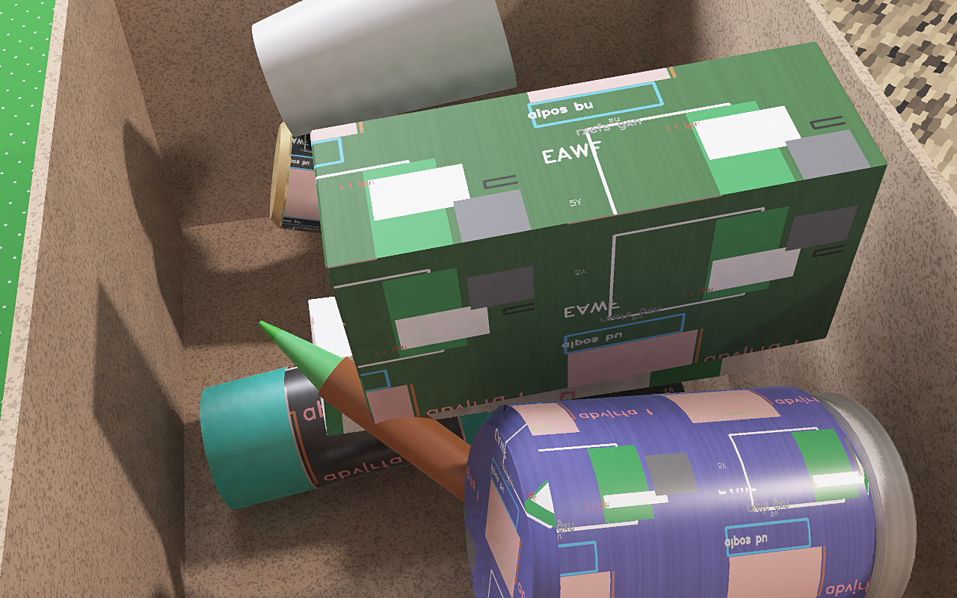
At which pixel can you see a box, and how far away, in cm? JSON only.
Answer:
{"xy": [594, 228], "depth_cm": 31.1}

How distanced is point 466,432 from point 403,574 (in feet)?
0.247

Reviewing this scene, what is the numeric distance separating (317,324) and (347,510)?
5.17 inches

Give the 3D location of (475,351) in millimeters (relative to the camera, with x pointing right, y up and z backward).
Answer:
(-1, -18, -352)

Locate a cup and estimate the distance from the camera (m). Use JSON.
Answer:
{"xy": [379, 57], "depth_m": 0.428}

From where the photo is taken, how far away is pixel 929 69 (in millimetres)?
1792

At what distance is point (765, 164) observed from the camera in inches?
12.42

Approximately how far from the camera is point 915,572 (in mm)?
392

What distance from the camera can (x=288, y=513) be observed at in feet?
1.658

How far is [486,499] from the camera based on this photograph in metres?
0.329

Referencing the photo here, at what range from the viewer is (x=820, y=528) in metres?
0.305

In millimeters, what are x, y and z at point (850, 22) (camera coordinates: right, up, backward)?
(678, 504, -1882)

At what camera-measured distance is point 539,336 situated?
352mm

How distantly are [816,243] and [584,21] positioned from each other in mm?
278

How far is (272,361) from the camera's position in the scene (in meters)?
0.566

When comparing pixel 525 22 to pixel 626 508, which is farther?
pixel 525 22

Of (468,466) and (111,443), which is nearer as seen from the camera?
(468,466)

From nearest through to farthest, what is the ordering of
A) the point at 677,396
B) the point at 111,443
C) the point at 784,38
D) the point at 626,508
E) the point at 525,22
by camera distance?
the point at 626,508
the point at 677,396
the point at 111,443
the point at 784,38
the point at 525,22

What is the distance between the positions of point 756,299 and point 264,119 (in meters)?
0.330
